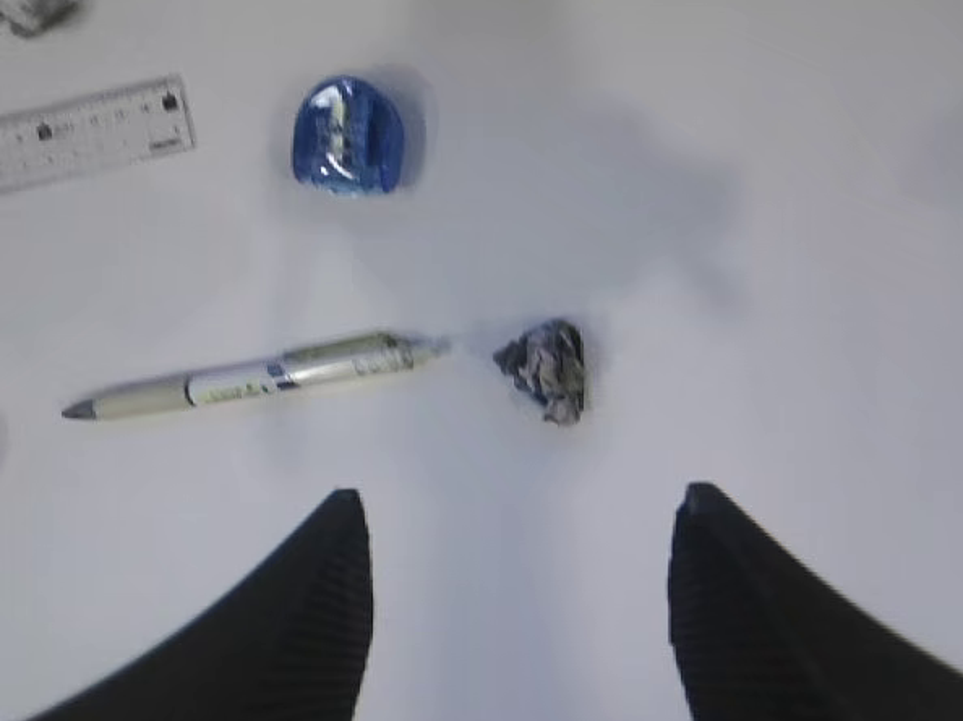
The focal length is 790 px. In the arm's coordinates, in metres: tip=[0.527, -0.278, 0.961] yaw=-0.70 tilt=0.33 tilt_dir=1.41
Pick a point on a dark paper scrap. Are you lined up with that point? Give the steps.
Dark paper scrap: pixel (545, 366)
Going straight down, the gripper lands at: (583, 354)
Gap right in the picture ≈ -0.012 m
Gap up in the picture ≈ -0.003 m
Picture right, in the arm's axes = (cos(yaw), sin(yaw)) = (cos(-0.70), sin(-0.70)) = (0.765, -0.644)
Picture up, in the arm's axes = (-sin(yaw), cos(yaw)) = (0.644, 0.765)
Move = gap right · picture right + gap up · picture up = -0.012 · (0.765, -0.644) + (-0.003) · (0.644, 0.765) = (-0.011, 0.005) m
Goal = tip + move = (0.527, -0.278) + (-0.011, 0.005) = (0.516, -0.273) m
Length of the move = √((-0.011)² + 0.005²) = 0.012 m
Lined up (within 0.02 m)? 0.012 < 0.02, so yes
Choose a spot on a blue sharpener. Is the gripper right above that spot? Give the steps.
Blue sharpener: pixel (346, 136)
Going straight down, the gripper lands at: (583, 354)
Gap right in the picture ≈ -0.083 m
Gap up in the picture ≈ 0.074 m
Picture right, in the arm's axes = (cos(yaw), sin(yaw)) = (cos(-0.70), sin(-0.70)) = (0.765, -0.644)
Picture up, in the arm's axes = (-sin(yaw), cos(yaw)) = (0.644, 0.765)
Move = gap right · picture right + gap up · picture up = -0.083 · (0.765, -0.644) + 0.074 · (0.644, 0.765) = (-0.016, 0.110) m
Goal = tip + move = (0.527, -0.278) + (-0.016, 0.110) = (0.511, -0.168) m
Length of the move = √((-0.016)² + 0.110²) = 0.111 m
Lined up (within 0.02 m)? 0.111 ≥ 0.02, so no
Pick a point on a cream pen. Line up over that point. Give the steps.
Cream pen: pixel (258, 378)
Going straight down, the gripper lands at: (583, 354)
Gap right in the picture ≈ -0.119 m
Gap up in the picture ≈ -0.013 m
Picture right, in the arm's axes = (cos(yaw), sin(yaw)) = (cos(-0.70), sin(-0.70)) = (0.765, -0.644)
Picture up, in the arm's axes = (-sin(yaw), cos(yaw)) = (0.644, 0.765)
Move = gap right · picture right + gap up · picture up = -0.119 · (0.765, -0.644) + (-0.013) · (0.644, 0.765) = (-0.099, 0.067) m
Goal = tip + move = (0.527, -0.278) + (-0.099, 0.067) = (0.428, -0.211) m
Length of the move = √((-0.099)² + 0.067²) = 0.120 m
Lined up before moving (within 0.02 m)? 0.120 ≥ 0.02, so no
